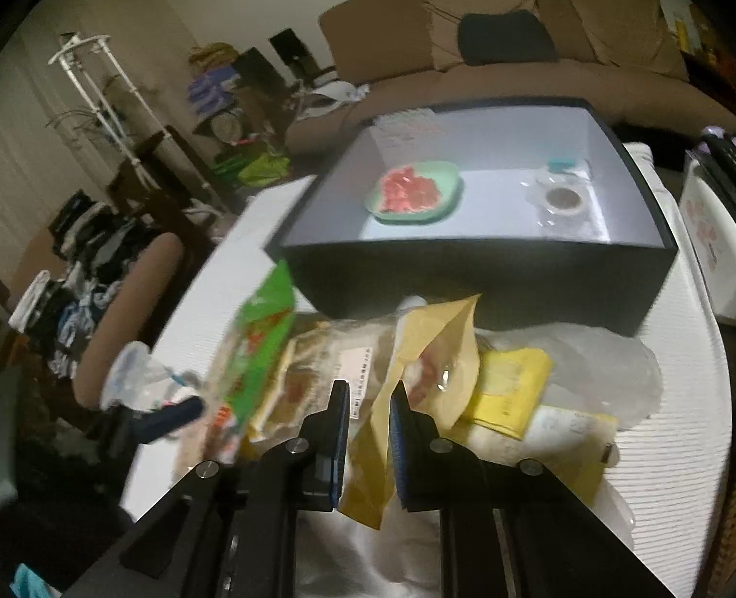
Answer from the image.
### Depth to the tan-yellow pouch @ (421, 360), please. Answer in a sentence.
In camera coordinates, the tan-yellow pouch @ (421, 360) has a depth of 14.2 cm.

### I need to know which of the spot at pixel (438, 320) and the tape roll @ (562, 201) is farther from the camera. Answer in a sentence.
Of the spot at pixel (438, 320) and the tape roll @ (562, 201), the one farther from the camera is the tape roll @ (562, 201).

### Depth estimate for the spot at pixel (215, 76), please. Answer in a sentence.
Relative to the camera, the spot at pixel (215, 76) sits at a depth of 122.7 cm.

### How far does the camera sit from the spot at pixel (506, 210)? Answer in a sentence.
In this image, the depth of the spot at pixel (506, 210) is roughly 32.8 cm.

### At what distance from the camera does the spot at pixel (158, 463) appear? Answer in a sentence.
The spot at pixel (158, 463) is at a depth of 30.0 cm.

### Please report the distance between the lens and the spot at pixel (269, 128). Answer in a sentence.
The distance from the camera to the spot at pixel (269, 128) is 112.9 cm.

